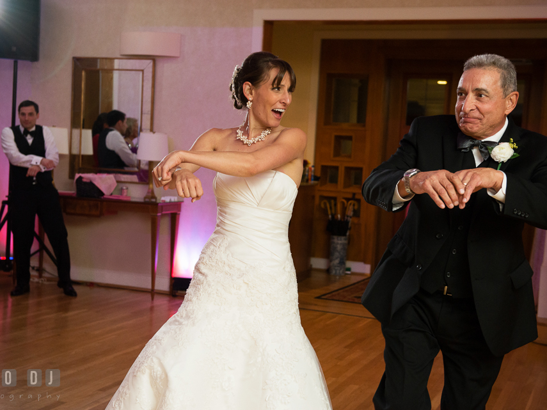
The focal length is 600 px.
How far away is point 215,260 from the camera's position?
7.43 ft

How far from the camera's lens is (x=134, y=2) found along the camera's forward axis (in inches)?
251

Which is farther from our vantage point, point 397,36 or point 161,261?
point 397,36

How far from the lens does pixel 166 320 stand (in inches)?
202

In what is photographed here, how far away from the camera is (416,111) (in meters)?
8.21

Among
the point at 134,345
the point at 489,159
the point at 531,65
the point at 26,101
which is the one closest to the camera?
the point at 489,159

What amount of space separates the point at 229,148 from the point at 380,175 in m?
0.64

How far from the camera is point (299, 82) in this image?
821cm

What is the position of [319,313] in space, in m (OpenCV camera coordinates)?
(0.44, 1.04, 5.75)

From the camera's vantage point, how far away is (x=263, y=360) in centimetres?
213

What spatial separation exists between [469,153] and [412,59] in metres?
6.33

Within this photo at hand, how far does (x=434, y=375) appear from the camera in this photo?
410 centimetres

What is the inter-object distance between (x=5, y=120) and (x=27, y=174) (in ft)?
5.46

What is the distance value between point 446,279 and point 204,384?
2.99ft

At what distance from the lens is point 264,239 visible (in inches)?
89.6

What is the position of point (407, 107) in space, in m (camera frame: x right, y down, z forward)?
(1.83, -1.34, 8.25)

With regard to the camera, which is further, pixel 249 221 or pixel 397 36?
pixel 397 36

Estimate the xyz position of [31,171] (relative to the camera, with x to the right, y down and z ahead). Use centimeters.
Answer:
(-230, -32, 566)

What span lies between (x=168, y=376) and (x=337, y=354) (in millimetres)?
2585

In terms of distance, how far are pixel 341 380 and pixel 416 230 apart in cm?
200

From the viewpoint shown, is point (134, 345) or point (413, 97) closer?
point (134, 345)

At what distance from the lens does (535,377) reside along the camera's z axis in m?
4.13

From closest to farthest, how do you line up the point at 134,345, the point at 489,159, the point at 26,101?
the point at 489,159 → the point at 134,345 → the point at 26,101
